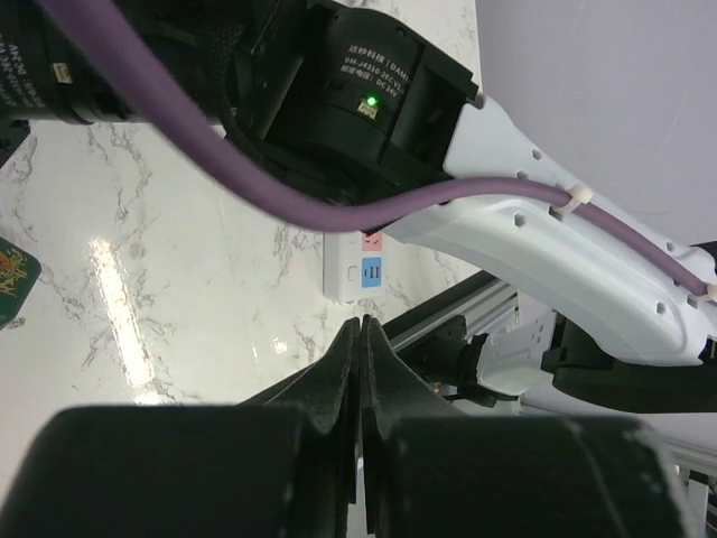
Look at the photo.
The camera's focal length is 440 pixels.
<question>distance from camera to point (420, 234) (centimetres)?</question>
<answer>Roughly 19 cm.</answer>
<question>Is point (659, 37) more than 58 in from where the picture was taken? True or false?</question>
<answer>False.</answer>
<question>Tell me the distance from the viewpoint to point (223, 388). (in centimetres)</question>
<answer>Point (223, 388) sits about 42 cm away.</answer>
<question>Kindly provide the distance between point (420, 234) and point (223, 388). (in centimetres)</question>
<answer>Best guess: 30 cm.</answer>
